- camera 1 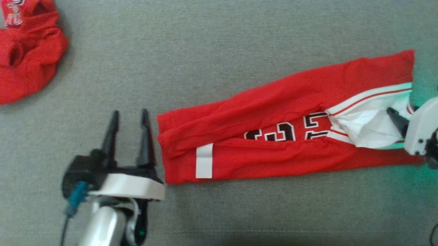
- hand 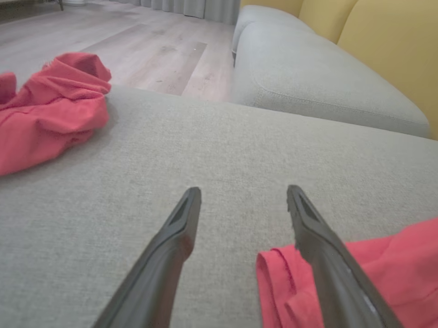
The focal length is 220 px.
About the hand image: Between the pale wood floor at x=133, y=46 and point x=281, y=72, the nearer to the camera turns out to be point x=281, y=72.
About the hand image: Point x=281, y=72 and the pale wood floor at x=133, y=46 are 1.57 meters apart.
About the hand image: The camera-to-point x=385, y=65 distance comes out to 0.88 meters.
